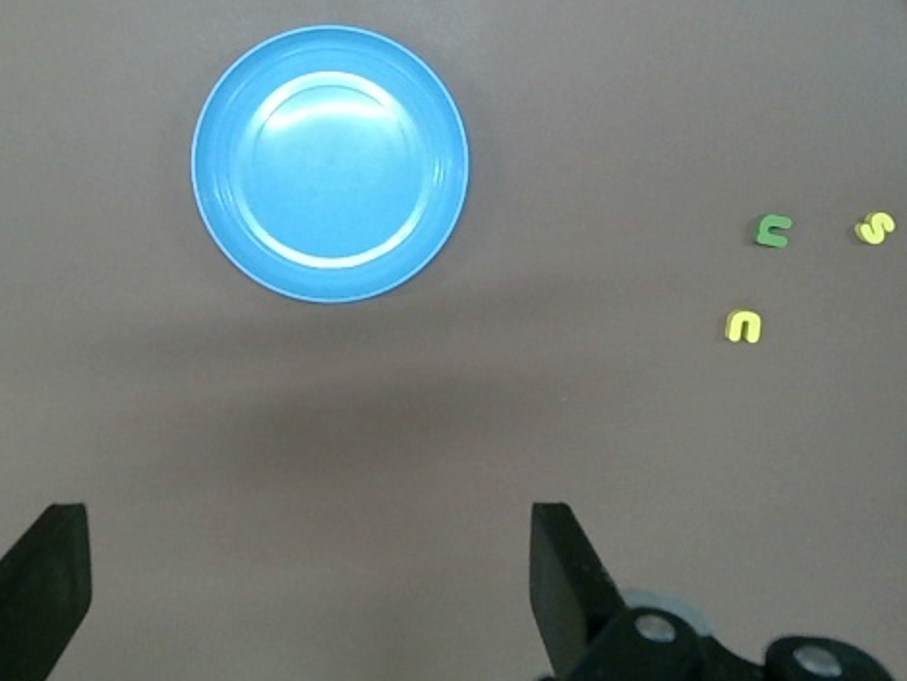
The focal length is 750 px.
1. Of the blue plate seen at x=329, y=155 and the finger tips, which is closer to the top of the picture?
the blue plate seen at x=329, y=155
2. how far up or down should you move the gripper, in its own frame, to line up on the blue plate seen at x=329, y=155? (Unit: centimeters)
8.7 centimeters up
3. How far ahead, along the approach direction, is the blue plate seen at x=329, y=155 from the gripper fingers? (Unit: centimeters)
39.5 centimeters
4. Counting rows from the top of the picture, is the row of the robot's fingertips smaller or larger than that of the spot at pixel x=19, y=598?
smaller
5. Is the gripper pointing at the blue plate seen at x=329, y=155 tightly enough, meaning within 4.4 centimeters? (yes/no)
no
